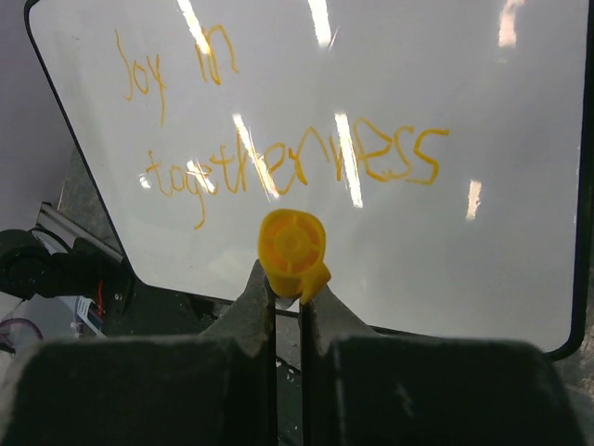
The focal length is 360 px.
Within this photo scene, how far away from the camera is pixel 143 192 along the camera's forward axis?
1.118 ft

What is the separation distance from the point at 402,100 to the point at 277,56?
0.081 m

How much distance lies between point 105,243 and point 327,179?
0.466 m

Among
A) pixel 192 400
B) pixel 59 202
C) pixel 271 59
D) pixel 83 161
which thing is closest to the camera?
pixel 192 400

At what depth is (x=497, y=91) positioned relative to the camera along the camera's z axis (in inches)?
6.54

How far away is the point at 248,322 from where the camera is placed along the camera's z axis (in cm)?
9.4

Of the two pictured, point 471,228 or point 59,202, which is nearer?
point 471,228

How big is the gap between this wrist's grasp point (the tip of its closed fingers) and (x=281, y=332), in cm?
21.9

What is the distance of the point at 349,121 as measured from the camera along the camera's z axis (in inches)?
8.25

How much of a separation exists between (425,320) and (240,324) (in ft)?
0.595

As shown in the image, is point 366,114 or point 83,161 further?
point 83,161

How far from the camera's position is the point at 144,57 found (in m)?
0.267

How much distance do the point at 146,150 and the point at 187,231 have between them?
8.0 cm

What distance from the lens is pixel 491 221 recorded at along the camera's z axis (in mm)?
191

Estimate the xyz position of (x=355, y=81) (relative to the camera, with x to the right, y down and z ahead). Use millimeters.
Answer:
(33, -78, 198)

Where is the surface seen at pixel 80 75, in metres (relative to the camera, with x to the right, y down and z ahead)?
(-0.190, -0.130, 0.316)

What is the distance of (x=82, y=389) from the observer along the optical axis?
0.030 meters

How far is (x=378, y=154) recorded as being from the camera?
0.685 feet

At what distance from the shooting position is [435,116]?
0.605 feet

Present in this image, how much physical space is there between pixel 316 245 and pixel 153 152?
27.1cm

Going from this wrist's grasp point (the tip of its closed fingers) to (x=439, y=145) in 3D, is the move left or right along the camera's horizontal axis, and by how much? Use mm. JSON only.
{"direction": "right", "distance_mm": 78}

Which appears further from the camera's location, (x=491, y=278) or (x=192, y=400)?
(x=491, y=278)

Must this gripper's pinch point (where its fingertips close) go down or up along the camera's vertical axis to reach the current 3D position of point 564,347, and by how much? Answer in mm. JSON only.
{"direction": "down", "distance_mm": 51}

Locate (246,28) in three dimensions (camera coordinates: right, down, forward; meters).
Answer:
(-0.030, -0.119, 0.219)

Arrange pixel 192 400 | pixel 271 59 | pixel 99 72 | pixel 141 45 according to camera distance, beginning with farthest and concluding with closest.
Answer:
pixel 99 72
pixel 141 45
pixel 271 59
pixel 192 400

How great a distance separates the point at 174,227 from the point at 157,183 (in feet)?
0.145

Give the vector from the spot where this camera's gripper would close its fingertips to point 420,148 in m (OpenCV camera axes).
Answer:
(0.070, -0.059, 0.045)
